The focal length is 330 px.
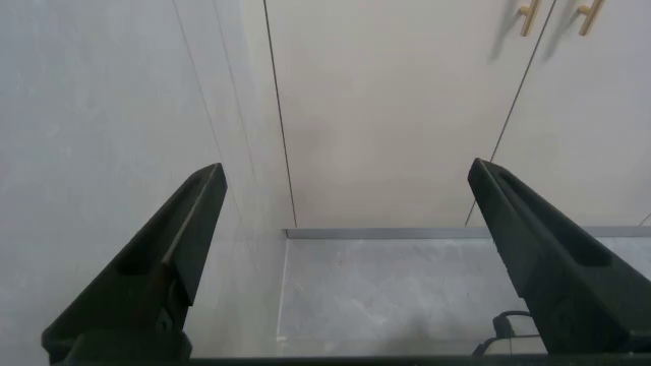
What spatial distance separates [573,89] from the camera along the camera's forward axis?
0.548 metres

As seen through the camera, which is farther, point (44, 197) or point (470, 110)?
point (470, 110)

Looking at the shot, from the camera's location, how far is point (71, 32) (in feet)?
0.503

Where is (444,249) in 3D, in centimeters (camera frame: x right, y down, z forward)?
(31.3, 16.7, 87.2)

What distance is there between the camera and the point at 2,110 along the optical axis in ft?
0.405

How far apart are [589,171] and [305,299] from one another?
673 millimetres

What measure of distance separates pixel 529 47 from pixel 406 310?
1.881 ft

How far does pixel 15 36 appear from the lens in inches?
5.03

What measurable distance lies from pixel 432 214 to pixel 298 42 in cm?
48.5

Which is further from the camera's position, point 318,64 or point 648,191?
point 648,191

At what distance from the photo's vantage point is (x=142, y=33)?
0.208m

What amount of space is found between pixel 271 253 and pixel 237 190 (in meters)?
0.273

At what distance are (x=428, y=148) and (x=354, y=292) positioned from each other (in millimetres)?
384

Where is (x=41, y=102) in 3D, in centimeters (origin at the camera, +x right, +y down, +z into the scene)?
(-12.1, -3.6, 13.9)

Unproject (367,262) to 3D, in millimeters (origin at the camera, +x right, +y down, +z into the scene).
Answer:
(108, 196, 847)

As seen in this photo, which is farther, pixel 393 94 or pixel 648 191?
pixel 648 191

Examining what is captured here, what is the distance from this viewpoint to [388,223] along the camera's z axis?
782mm

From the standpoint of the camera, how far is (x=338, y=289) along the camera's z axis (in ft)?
2.609

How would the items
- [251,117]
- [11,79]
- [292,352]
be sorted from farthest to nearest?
[292,352], [251,117], [11,79]

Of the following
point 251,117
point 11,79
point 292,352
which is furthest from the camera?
point 292,352

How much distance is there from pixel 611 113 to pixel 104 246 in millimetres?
768

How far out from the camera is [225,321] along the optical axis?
38.2 cm

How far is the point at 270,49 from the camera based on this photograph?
1.609 feet
